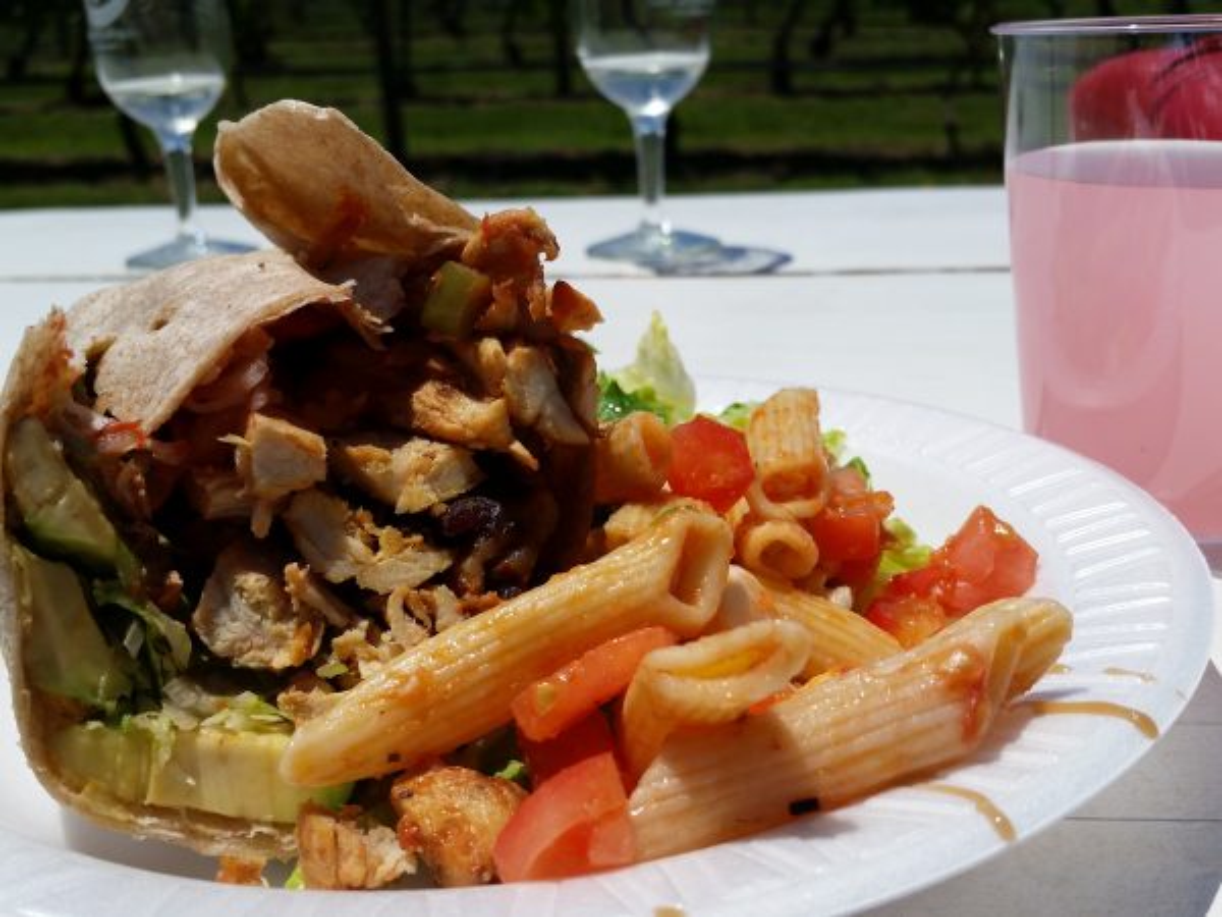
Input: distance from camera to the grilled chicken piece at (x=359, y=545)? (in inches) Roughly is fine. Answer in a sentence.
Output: Along the camera's viewing axis, the grilled chicken piece at (x=359, y=545) is 10 in out.
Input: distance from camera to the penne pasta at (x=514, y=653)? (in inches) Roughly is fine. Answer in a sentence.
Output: Along the camera's viewing axis, the penne pasta at (x=514, y=653) is 9 in out.
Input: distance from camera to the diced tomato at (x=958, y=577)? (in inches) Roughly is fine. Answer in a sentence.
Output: Along the camera's viewing axis, the diced tomato at (x=958, y=577) is 11 in out.
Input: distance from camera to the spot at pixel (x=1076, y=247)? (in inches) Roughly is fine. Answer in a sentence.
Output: Along the camera's viewing axis, the spot at pixel (x=1076, y=247) is 12 in out.
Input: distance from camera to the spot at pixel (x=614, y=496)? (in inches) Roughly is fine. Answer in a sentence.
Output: Along the camera's viewing axis, the spot at pixel (x=614, y=496) is 11 in out.
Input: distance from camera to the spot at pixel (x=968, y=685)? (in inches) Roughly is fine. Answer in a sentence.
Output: Along the camera's viewing axis, the spot at pixel (x=968, y=685) is 9 in out.
